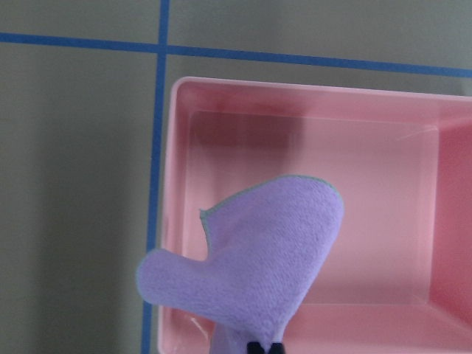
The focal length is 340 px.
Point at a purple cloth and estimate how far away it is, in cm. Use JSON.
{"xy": [273, 232], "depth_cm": 19.2}
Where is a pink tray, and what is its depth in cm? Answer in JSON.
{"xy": [391, 291], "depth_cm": 40.5}
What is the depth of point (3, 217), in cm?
36.8
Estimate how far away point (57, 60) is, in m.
0.370
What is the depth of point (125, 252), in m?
0.380
